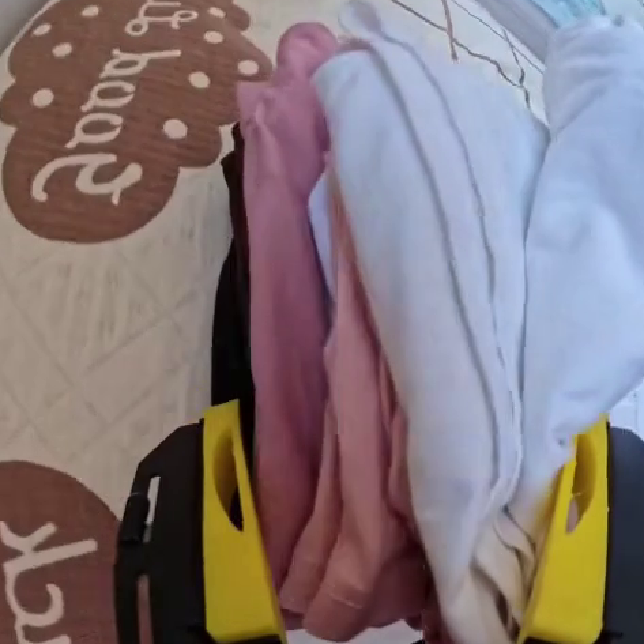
<question>Depth difference? the surface at (89, 534) vs. the surface at (567, 594).
A: 88 mm B: 10 mm C: 20 mm D: 42 mm</question>
<answer>A</answer>
<question>checking depth order, the surface at (95, 309) or the surface at (127, 145) nearer the camera?
A: the surface at (127, 145) B: the surface at (95, 309)</question>
<answer>B</answer>
<question>Say which is more distant from the camera: the surface at (66, 515) or the surface at (219, 211).
A: the surface at (66, 515) B: the surface at (219, 211)</question>
<answer>B</answer>
<question>What's the distance from my viewpoint to the surface at (85, 587)?
A: 128 mm B: 194 mm</question>
<answer>A</answer>
<question>Estimate the distance that separates the surface at (127, 145) and the surface at (567, 594).
A: 272 mm B: 184 mm C: 404 mm D: 599 mm</question>
<answer>A</answer>
